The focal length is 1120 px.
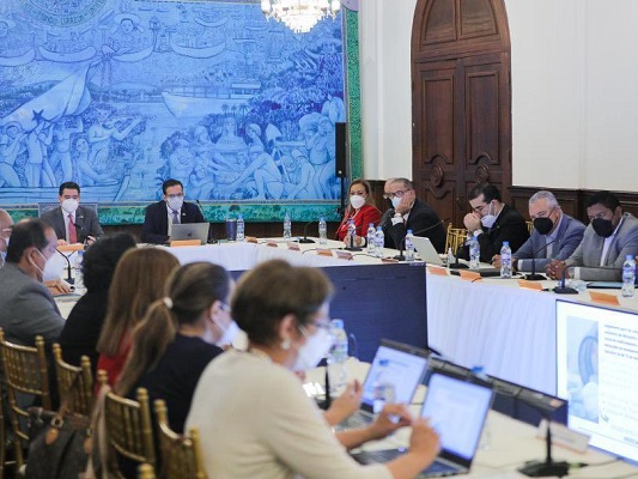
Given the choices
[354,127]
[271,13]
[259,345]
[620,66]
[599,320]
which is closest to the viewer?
[259,345]

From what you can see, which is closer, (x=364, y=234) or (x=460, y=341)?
(x=460, y=341)

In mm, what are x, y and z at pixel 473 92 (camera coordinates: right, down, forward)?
(1458, -1385, 10579)

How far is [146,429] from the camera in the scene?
2.67 meters

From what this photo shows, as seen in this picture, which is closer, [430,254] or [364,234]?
[430,254]

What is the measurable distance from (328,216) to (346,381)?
8481 millimetres

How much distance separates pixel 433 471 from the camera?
2.71m

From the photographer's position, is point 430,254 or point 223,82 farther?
point 223,82

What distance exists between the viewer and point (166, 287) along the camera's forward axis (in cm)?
303

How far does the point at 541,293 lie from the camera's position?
5788 millimetres

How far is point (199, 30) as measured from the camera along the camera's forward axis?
11794 millimetres

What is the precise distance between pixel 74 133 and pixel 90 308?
7.83m

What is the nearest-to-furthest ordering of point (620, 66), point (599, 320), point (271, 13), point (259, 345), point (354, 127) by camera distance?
point (259, 345) → point (599, 320) → point (620, 66) → point (271, 13) → point (354, 127)

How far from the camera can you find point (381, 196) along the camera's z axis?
1226cm

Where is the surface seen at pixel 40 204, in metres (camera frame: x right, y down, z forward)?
(-2.73, -0.35, 10.90)

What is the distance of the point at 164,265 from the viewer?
3.32 m

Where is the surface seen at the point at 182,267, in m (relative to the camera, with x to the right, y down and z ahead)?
(-0.37, 0.08, 3.02)

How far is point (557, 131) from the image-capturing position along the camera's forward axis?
9.43 m

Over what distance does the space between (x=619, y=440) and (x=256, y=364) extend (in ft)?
4.34

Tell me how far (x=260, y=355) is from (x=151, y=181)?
9.45m

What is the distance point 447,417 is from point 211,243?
6562mm

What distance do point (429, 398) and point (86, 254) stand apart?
5.54 feet

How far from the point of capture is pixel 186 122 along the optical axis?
11.8m
